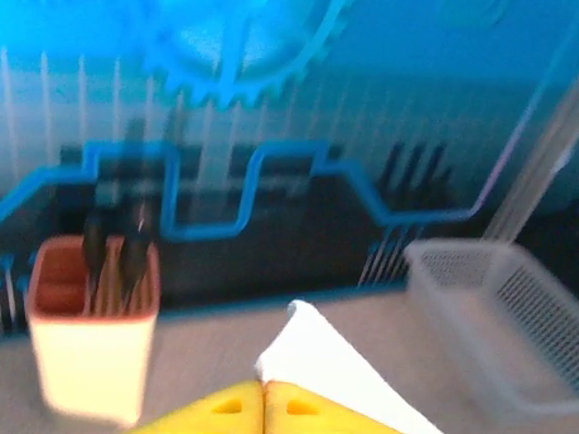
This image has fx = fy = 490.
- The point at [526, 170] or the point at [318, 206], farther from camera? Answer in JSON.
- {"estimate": "point at [526, 170]"}
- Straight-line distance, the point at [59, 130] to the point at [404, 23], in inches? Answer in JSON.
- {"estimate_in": 17.7}
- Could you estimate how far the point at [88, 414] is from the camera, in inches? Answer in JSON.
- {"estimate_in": 22.3}
